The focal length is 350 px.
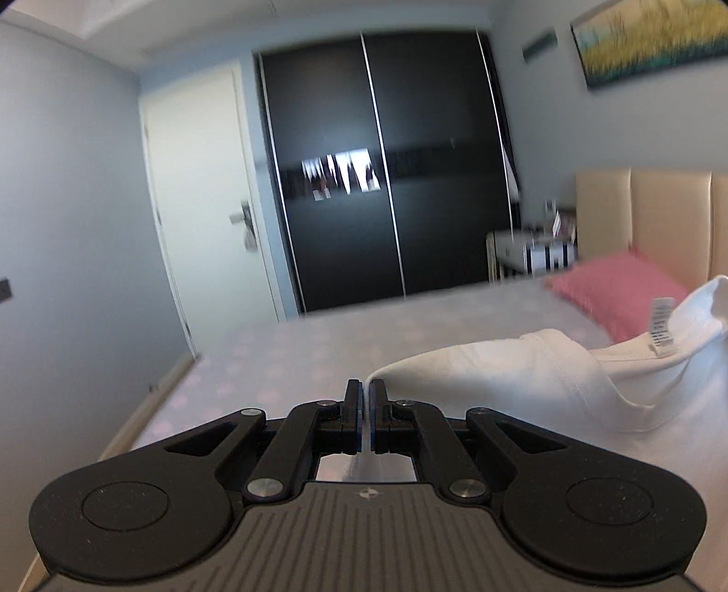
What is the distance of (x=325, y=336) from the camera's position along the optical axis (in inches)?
53.85

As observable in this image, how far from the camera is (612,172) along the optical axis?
125.3 centimetres

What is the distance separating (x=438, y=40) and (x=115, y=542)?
291.8 centimetres

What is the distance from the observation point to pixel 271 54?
2041 millimetres

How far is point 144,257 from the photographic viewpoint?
6.808 ft

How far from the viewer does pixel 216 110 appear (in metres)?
2.091

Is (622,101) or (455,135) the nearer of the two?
(622,101)

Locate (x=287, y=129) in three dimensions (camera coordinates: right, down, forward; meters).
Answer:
(-0.545, -1.181, 2.217)

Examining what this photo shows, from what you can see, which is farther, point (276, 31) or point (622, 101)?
point (276, 31)

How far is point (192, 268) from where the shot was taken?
7.861ft

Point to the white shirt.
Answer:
(528,380)

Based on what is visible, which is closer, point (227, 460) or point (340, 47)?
point (227, 460)

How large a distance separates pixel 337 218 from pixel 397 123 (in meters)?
0.815

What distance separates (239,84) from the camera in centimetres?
205.2

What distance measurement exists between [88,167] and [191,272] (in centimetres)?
116.2

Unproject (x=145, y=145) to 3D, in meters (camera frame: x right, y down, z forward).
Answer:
(-1.684, -1.174, 2.101)

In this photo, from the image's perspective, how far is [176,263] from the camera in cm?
237.8

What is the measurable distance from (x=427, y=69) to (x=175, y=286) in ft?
8.305

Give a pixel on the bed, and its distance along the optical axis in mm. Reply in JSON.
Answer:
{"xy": [292, 348], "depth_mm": 1313}
